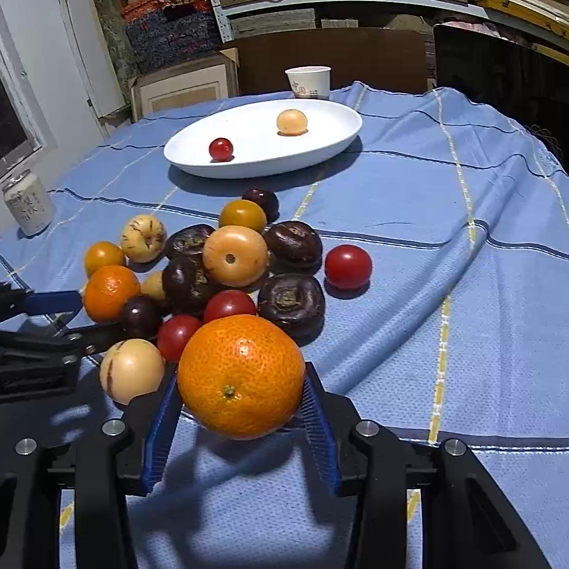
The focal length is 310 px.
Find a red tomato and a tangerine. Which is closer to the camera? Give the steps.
Red tomato: pixel (349, 266), depth ≈ 18.3 cm
Tangerine: pixel (241, 369), depth ≈ 9.8 cm
Depths: 9.8 < 18.3
Answer: tangerine
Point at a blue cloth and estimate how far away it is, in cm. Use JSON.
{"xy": [457, 203], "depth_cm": 23.0}
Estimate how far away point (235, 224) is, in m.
0.226
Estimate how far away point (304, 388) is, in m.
0.109
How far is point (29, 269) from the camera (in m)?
0.319
